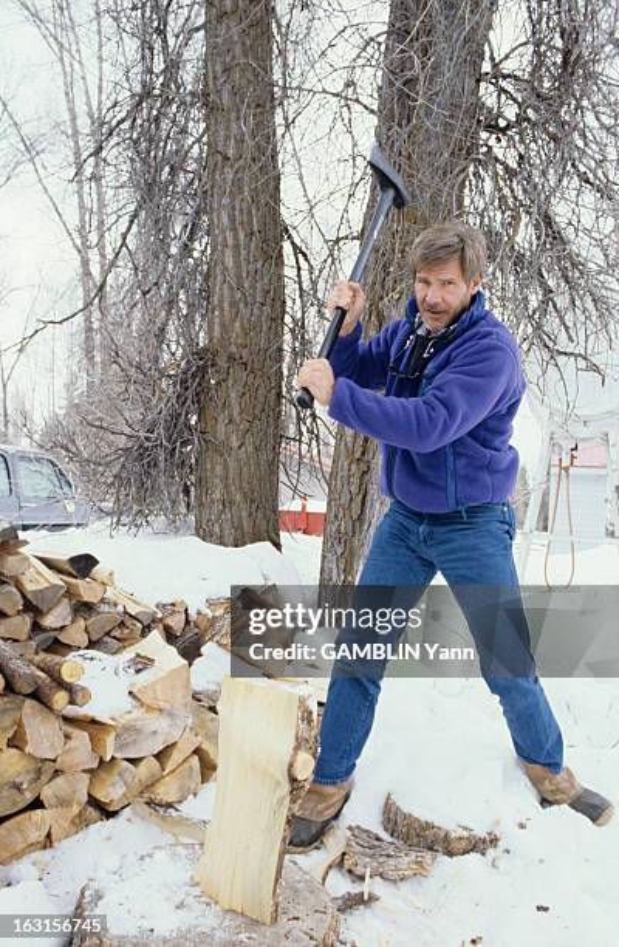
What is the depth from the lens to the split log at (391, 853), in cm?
199.6
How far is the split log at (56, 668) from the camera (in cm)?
202.5
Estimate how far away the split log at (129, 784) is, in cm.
211.7
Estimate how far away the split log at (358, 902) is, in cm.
187.1
